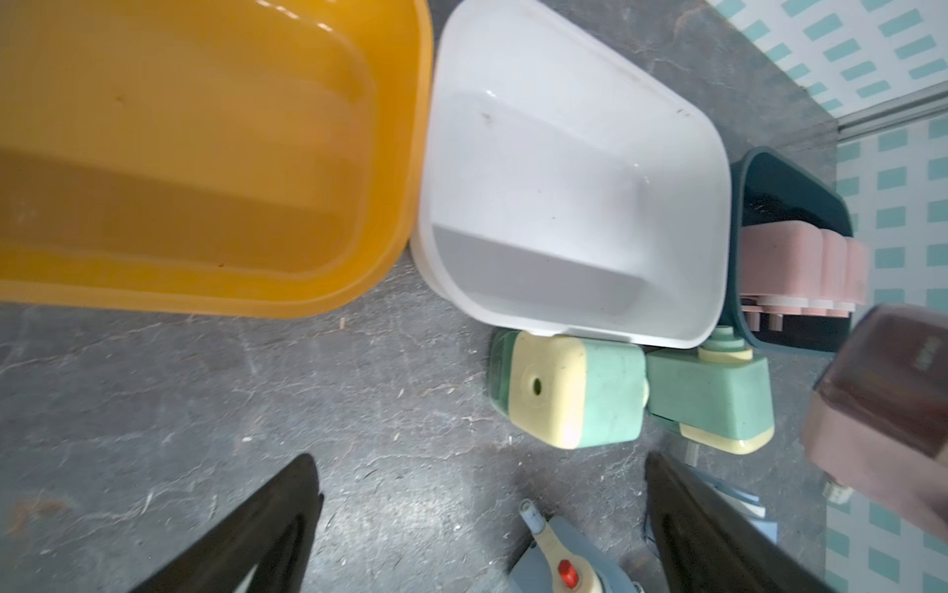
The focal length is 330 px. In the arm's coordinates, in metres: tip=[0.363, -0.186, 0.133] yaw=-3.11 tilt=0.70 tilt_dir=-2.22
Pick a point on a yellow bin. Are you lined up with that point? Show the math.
Yellow bin: at (212, 132)
Where the gripper would land if it went straight down: (385, 389)
Offset right in the image: about -0.086 m
Offset up in the image: about 0.126 m
Image right, in the arm's axes = (cos(yaw), sin(yaw)) = (cos(-3.11), sin(-3.11)) = (-1.000, -0.032)
Image up, in the arm's axes = (-sin(yaw), cos(yaw)) = (0.032, -1.000)
Move = offset right * image right + offset up * image up = -0.086 * (-1.000, -0.032) + 0.126 * (0.032, -1.000) = (0.090, -0.123) m
Target = tip + move = (0.363, -0.186) + (0.090, -0.123) = (0.453, -0.309) m
Distance to move = sqrt(0.090^2 + (-0.123)^2) = 0.152 m
Lined up (within 0.02 m)? 0.152 >= 0.02, so no
